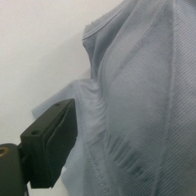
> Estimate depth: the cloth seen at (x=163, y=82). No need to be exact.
7 cm
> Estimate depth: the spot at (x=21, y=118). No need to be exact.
19 cm
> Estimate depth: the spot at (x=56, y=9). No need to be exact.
26 cm
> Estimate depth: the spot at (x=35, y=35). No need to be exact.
24 cm
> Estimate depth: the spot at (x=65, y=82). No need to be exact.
21 cm
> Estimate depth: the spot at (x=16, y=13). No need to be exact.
25 cm
